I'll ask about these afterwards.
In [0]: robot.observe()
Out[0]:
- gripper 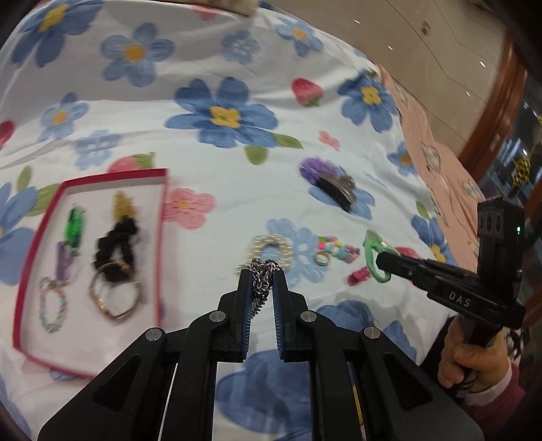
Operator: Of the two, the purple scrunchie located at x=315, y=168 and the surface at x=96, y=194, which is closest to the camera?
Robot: The surface at x=96, y=194
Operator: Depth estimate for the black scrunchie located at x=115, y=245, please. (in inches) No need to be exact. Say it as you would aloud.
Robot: Eight inches
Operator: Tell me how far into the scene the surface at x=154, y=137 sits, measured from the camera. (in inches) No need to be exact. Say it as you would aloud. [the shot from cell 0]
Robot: Fourteen inches
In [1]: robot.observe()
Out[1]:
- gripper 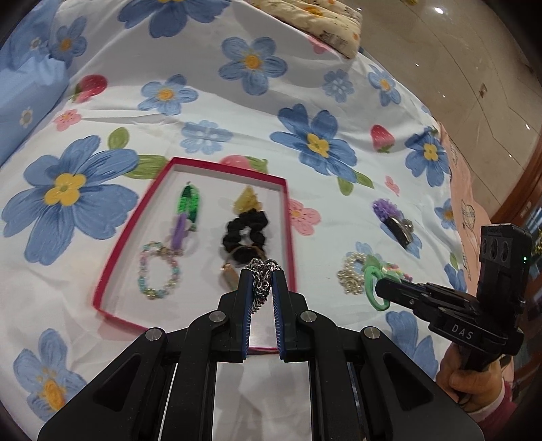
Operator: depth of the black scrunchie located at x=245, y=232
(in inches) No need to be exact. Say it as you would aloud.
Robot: Eleven inches
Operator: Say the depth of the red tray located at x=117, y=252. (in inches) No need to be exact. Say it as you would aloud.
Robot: Eight inches
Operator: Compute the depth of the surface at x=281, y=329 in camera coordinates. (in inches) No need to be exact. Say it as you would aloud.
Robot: Three inches
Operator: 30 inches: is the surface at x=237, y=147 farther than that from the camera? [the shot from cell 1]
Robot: No
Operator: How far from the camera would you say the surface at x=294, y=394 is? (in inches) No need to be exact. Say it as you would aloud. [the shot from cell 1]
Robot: Six inches
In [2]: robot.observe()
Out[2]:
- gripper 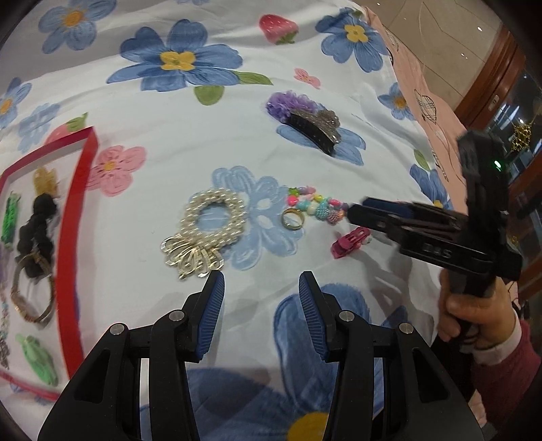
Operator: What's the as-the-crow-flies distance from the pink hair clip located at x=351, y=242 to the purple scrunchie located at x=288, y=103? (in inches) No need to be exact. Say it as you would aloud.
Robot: Nine inches
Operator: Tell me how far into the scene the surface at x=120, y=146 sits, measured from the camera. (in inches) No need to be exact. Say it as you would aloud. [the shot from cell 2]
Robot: Eight inches
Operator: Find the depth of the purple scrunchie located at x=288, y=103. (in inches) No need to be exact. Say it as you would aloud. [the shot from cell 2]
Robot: Twelve inches
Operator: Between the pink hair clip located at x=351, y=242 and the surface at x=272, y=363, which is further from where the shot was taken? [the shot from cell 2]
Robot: The pink hair clip located at x=351, y=242
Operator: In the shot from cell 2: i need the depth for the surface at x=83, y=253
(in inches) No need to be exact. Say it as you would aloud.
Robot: Five inches
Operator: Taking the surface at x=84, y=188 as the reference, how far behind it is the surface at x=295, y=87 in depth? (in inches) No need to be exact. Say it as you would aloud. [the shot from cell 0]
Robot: Eleven inches
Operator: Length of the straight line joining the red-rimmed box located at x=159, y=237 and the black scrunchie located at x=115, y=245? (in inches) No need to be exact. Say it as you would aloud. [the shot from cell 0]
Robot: Two inches
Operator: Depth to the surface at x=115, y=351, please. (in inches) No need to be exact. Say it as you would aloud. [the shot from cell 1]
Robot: Five inches
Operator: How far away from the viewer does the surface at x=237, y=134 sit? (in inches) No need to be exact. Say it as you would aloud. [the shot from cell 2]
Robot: Ten inches
